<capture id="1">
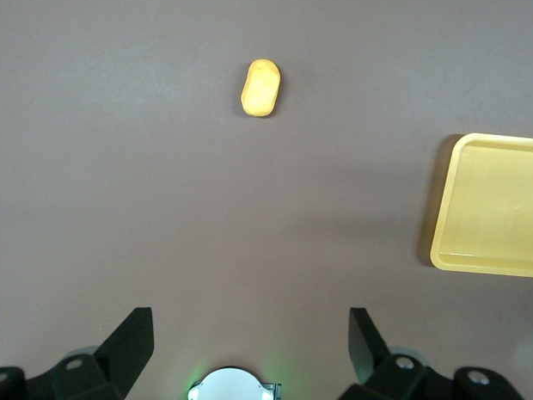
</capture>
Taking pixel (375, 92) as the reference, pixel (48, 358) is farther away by 4.9 inches.
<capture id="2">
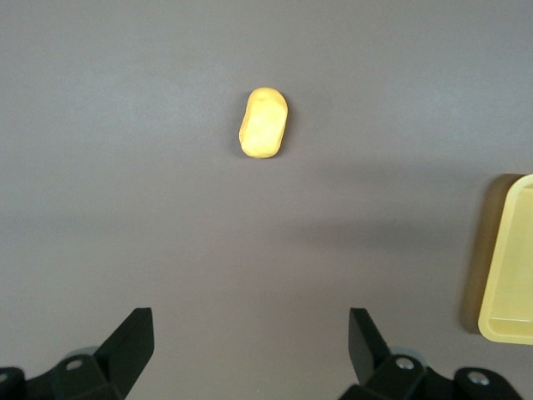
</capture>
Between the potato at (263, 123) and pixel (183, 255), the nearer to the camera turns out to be the potato at (263, 123).
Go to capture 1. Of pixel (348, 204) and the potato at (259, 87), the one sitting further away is pixel (348, 204).
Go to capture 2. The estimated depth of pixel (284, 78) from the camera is 18.1 inches.
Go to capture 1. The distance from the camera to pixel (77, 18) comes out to 22.3 inches.
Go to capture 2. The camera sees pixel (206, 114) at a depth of 18.5 inches.
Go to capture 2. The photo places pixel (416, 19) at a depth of 17.3 inches.
